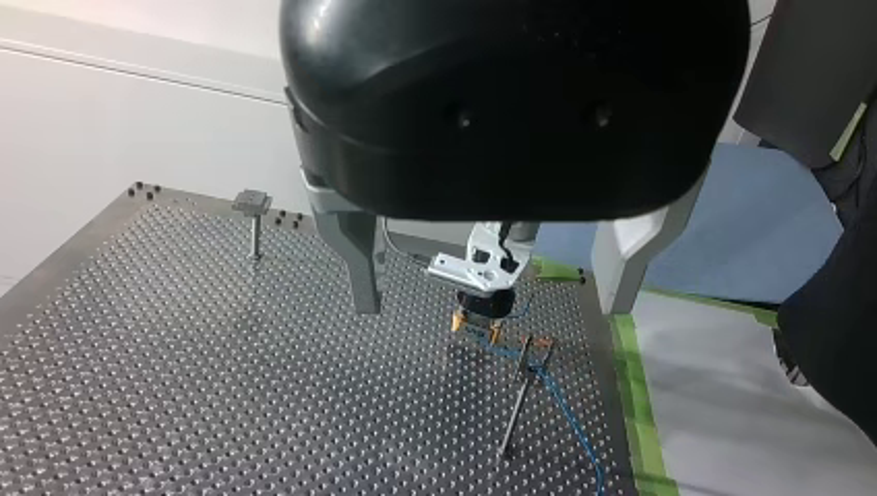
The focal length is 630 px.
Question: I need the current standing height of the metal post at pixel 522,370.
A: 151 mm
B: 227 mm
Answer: A

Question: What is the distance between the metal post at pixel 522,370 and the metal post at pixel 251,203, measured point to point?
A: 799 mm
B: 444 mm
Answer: B

